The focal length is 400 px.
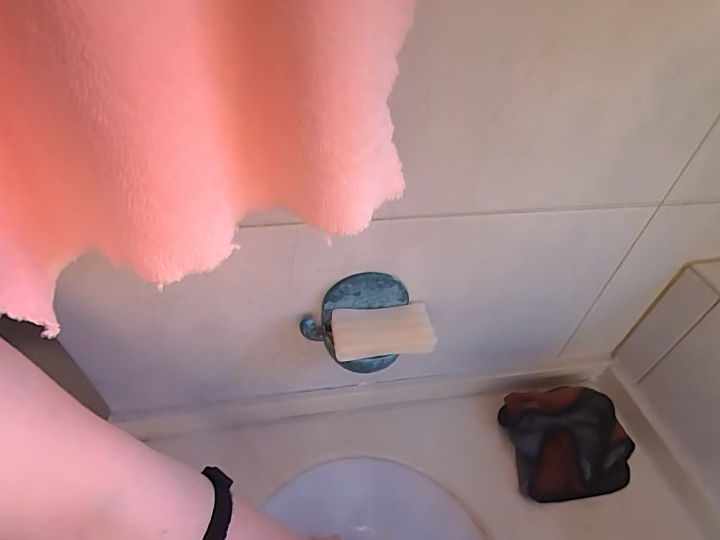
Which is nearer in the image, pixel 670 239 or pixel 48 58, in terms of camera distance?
pixel 48 58

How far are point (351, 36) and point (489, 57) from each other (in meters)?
0.131

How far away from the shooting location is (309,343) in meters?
0.464

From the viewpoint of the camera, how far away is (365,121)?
7.18 inches

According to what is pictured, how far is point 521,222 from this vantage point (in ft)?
1.258

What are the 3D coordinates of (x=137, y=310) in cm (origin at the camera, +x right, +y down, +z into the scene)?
(-21.5, 3.9, 38.8)

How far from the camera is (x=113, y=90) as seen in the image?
149 millimetres

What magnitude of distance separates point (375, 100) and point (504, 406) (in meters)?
0.501

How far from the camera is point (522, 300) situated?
47.6 centimetres

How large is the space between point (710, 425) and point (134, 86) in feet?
2.099

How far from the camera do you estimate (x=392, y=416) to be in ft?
1.813

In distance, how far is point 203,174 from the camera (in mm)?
187

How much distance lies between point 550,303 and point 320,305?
280 mm

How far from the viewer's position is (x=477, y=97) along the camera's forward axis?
27.9cm

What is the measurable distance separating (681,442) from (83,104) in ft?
2.204

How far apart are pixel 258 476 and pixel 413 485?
196 millimetres

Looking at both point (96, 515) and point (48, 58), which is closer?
point (48, 58)

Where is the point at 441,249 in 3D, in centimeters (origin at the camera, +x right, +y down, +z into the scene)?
(7.9, -2.0, 38.8)

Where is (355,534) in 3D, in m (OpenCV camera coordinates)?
(-0.006, 0.354, 0.536)

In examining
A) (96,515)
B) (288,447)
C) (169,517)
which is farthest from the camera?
(288,447)

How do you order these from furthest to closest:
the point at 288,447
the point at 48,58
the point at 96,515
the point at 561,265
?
the point at 288,447
the point at 561,265
the point at 96,515
the point at 48,58

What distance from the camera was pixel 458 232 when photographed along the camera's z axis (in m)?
0.380
